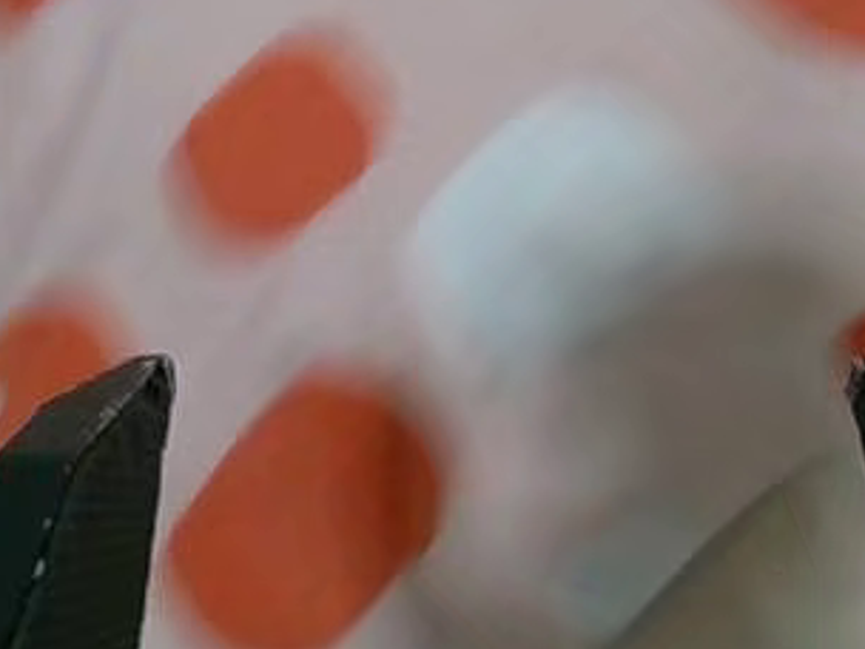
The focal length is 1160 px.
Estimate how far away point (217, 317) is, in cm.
20.6
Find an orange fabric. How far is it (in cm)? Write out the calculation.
Pixel: (320, 505)
Opposite edges: (204, 623), (408, 420)
Size in pixels = sqrt((408 - 204)^2 + (623 - 420)^2) = 288 px
Real size ≈ 5.1 cm
Depth = focal length * real size / size in pixels = 1160 * 5.1 / 288 = 20.5 cm
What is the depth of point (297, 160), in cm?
20.3
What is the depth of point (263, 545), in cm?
20.3
